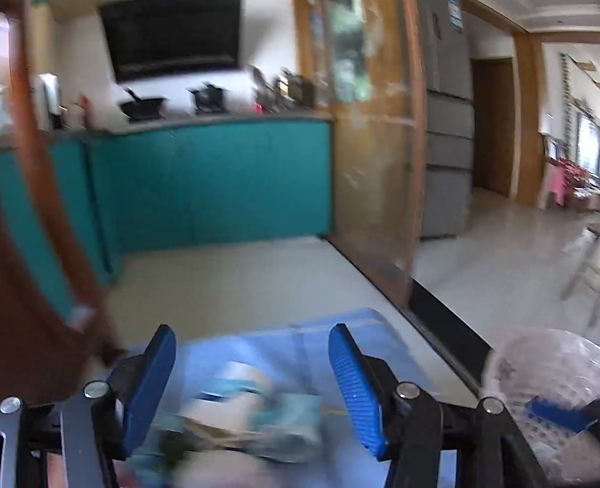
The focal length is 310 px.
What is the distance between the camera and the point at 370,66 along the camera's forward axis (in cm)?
125.3

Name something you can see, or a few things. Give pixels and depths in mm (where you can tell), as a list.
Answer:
- clear plastic bag [566, 397]
- blue cloth [394, 347]: 403 mm
- dark range hood [173, 35]: 1529 mm
- grey fridge [447, 130]: 1797 mm

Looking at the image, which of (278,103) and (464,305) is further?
(278,103)

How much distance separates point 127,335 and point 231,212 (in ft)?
3.094

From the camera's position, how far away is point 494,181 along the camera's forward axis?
3.945 m

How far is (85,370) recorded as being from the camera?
0.828 ft

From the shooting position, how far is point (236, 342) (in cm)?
41.8

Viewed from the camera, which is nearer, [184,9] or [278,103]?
[184,9]

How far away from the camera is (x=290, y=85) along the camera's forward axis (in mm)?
1910

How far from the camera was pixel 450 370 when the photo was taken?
912 mm

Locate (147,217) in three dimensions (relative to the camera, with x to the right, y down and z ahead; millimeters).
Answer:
(-862, -155, 1607)

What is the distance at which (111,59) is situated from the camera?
4.913ft

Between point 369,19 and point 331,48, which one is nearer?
point 369,19

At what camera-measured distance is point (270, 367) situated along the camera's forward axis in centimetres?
37.2

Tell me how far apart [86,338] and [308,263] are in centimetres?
145.5

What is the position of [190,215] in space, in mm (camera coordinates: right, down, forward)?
(-619, -164, 1683)

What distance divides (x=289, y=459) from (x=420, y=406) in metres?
0.235

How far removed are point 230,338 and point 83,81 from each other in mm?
2234
